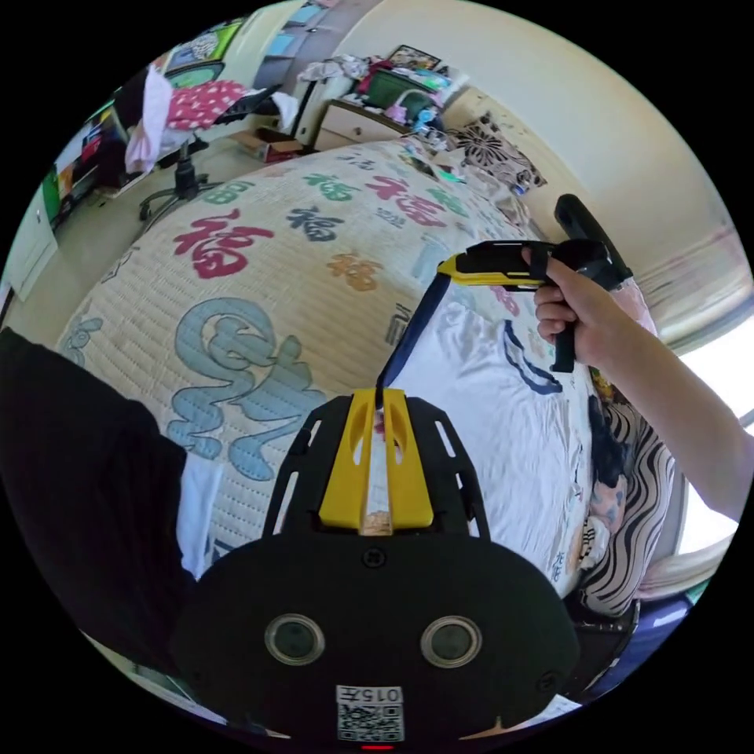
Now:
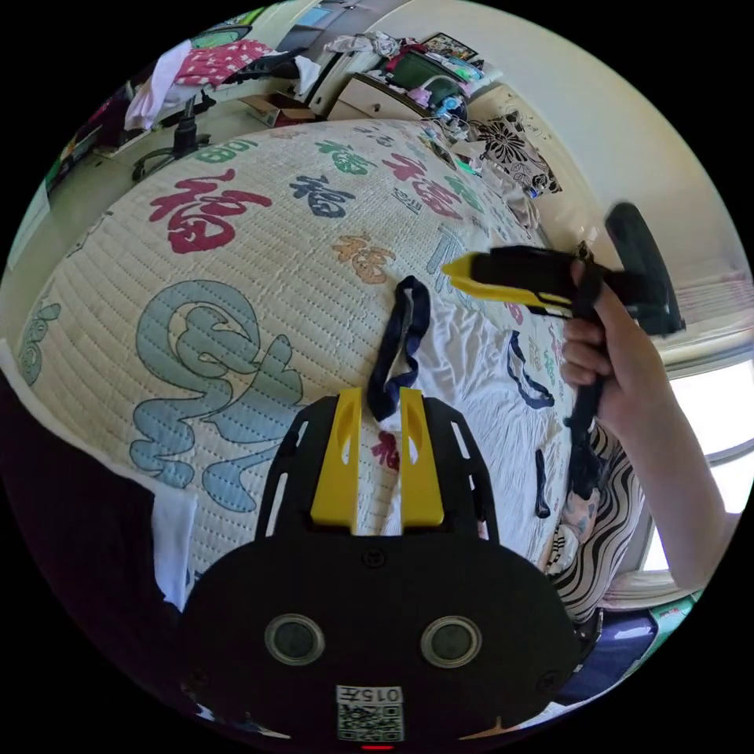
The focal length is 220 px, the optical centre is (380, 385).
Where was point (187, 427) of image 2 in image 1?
[217, 409]
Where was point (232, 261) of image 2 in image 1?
[247, 282]
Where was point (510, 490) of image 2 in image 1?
[523, 473]
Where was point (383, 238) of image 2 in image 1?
[370, 252]
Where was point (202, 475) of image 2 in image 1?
[228, 448]
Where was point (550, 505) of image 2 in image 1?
[573, 493]
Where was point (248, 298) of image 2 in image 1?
[263, 309]
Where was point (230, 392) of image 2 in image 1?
[252, 380]
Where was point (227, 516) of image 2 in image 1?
[248, 484]
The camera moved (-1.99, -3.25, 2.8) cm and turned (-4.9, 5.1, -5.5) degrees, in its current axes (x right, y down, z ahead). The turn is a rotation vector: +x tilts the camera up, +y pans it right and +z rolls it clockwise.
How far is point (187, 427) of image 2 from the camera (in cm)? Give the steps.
Match in image 1: (217, 409)
Lens distortion: too large to triangulate
Depth ≈ 10.6 cm
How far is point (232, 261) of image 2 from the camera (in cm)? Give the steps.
Match in image 1: (247, 282)
Lens distortion: too large to triangulate
Depth ≈ 13.0 cm
